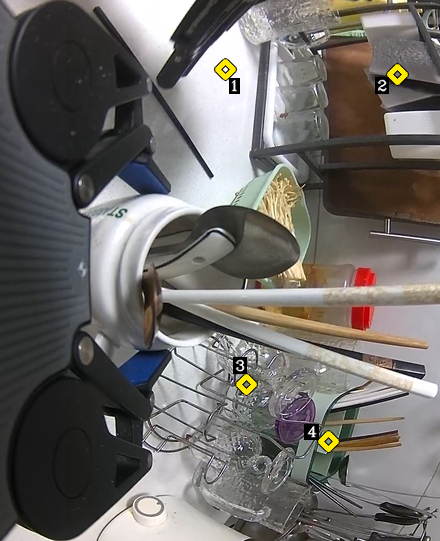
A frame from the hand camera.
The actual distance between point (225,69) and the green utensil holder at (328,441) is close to 57 cm.
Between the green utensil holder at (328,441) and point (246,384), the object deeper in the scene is the green utensil holder at (328,441).
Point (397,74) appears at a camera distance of 26 cm.
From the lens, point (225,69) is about 32 cm away.
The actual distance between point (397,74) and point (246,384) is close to 46 cm.
